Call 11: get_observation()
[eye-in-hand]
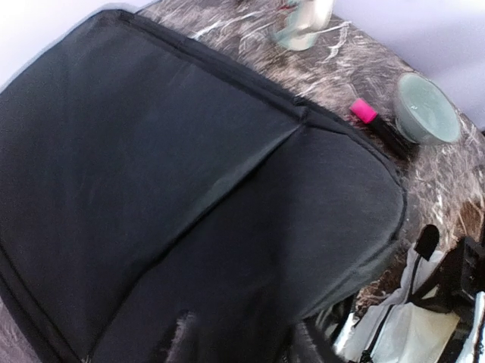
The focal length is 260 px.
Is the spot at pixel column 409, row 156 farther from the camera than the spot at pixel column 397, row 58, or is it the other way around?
the spot at pixel column 397, row 58

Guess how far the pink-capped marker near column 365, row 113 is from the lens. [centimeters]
approx. 31.7 centimeters

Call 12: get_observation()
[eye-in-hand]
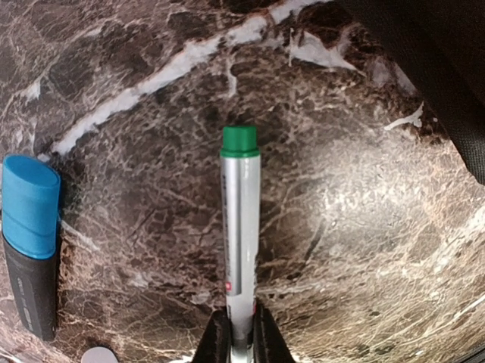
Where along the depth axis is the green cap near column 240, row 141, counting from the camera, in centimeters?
approx. 6.3 centimeters

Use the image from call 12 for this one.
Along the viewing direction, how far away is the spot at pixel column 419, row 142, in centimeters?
approx. 7.1 centimeters

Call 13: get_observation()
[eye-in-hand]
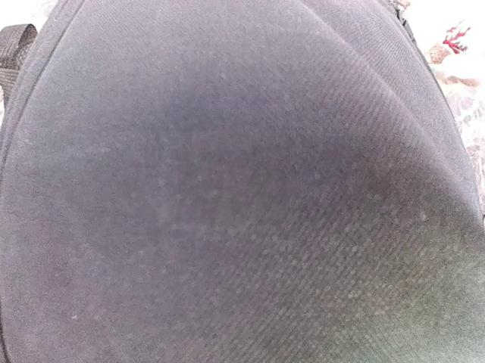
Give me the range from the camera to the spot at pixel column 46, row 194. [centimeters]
approx. 7.0 centimeters

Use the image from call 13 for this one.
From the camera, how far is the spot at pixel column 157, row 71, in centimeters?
approx. 6.9 centimeters

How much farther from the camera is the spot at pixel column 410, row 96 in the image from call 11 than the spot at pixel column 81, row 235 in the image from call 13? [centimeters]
23.8 centimeters

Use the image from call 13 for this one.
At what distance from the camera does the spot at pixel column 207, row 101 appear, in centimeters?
approx. 6.6 centimeters

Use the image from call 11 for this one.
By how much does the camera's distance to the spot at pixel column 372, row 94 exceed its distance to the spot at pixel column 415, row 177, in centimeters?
approx. 5.0 centimeters

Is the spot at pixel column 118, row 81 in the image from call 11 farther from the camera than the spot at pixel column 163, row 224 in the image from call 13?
yes

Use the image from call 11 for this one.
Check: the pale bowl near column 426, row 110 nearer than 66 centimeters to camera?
yes

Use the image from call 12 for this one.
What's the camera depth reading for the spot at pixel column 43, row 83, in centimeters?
approx. 6.9 centimeters

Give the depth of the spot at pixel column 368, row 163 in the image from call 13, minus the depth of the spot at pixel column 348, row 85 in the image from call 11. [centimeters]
-29.1 centimeters

